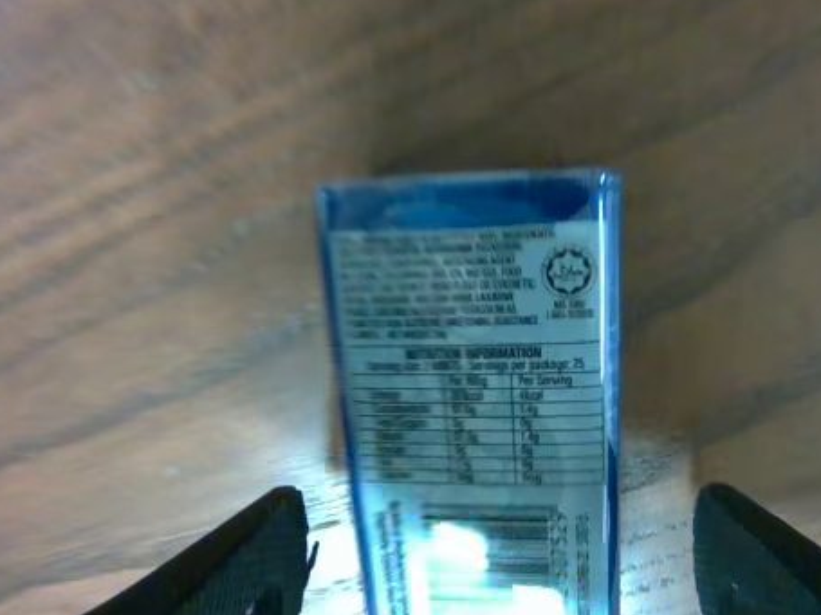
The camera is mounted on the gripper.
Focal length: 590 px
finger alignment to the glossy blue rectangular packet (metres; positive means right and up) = [-0.003, 0.031]
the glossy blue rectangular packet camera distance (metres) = 0.076
